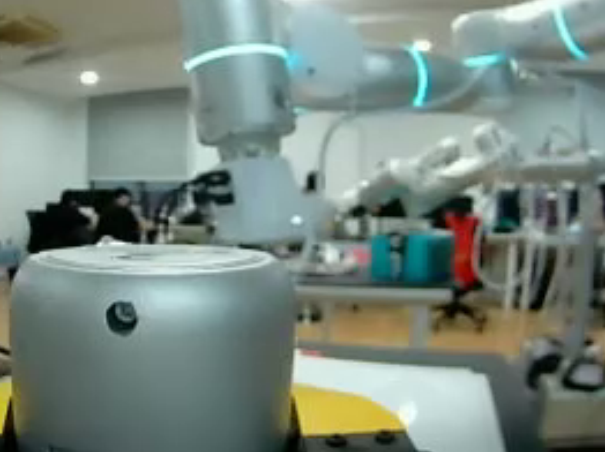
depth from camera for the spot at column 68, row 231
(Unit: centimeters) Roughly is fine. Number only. 533
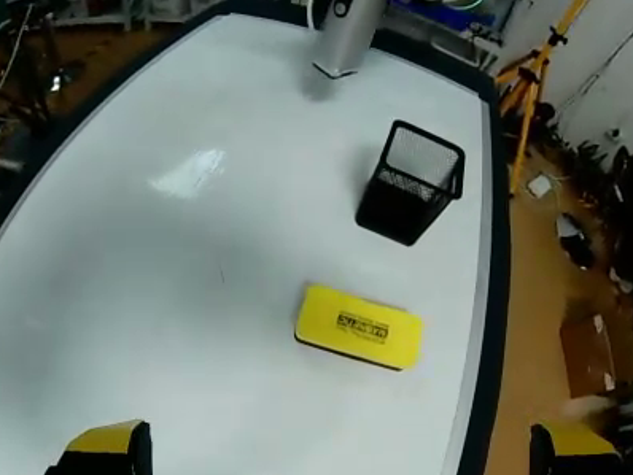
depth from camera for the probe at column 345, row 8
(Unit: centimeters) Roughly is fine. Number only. 28
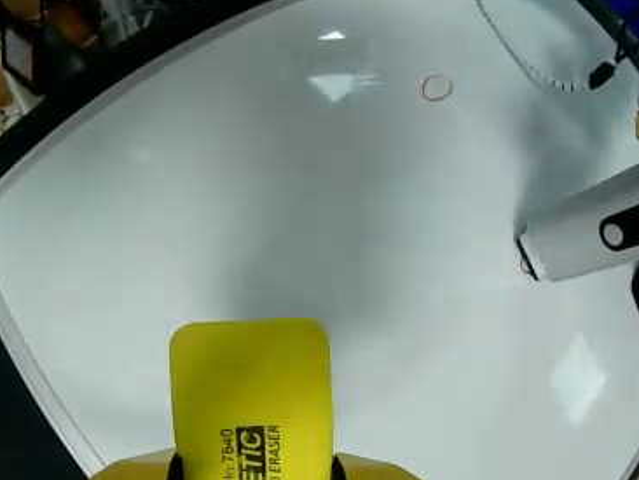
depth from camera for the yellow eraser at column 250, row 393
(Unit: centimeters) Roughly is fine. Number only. 9
